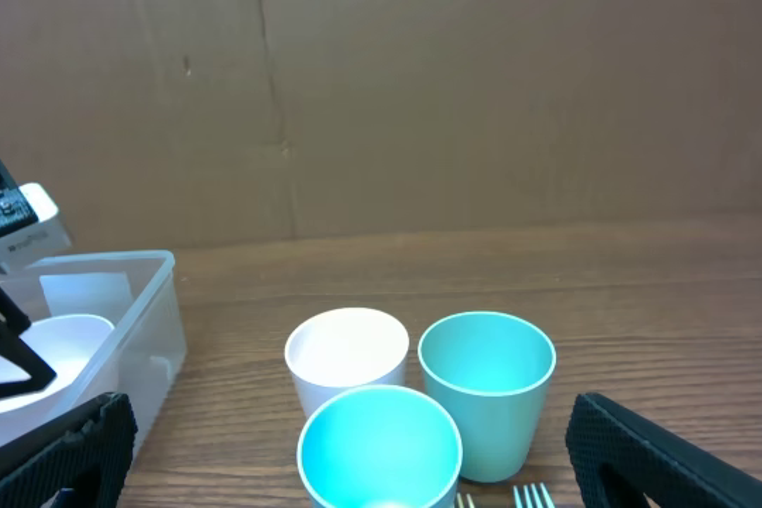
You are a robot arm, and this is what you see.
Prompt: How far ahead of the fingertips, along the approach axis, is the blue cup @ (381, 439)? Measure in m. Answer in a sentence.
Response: The approach depth from the fingertips to the blue cup @ (381, 439) is about 0.115 metres.

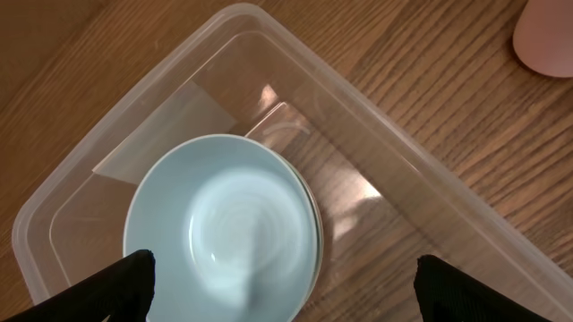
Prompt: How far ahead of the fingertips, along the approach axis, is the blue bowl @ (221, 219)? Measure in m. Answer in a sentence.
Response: The approach depth from the fingertips to the blue bowl @ (221, 219) is about 0.101 metres.

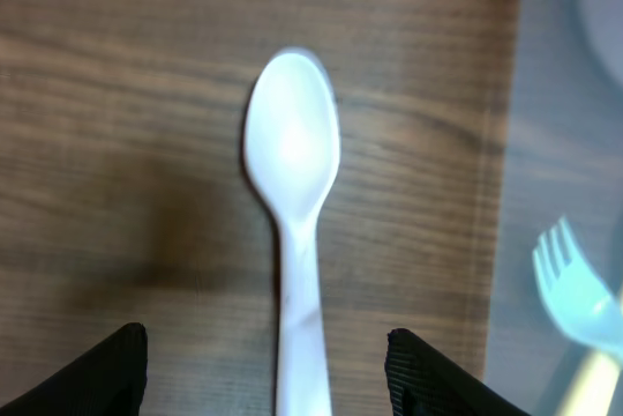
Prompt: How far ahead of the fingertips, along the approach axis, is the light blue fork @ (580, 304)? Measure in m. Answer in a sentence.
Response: The approach depth from the fingertips to the light blue fork @ (580, 304) is about 0.049 metres.

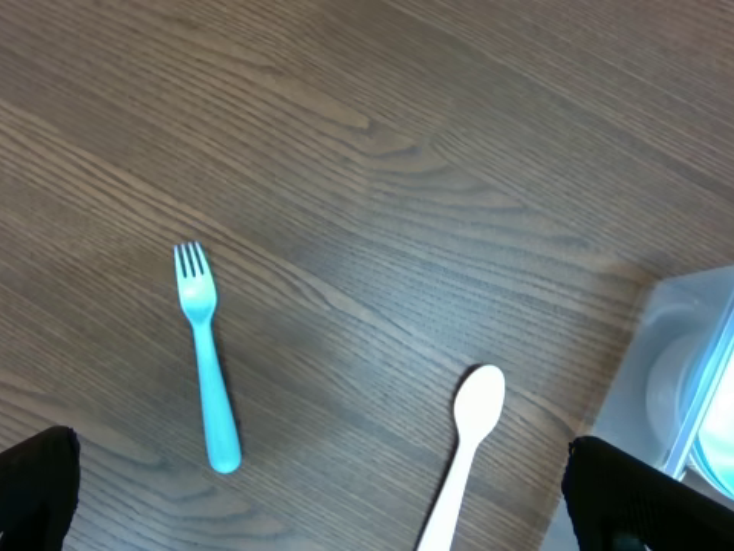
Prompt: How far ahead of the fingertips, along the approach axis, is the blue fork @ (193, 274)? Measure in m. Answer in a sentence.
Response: The approach depth from the fingertips to the blue fork @ (193, 274) is about 0.239 metres.

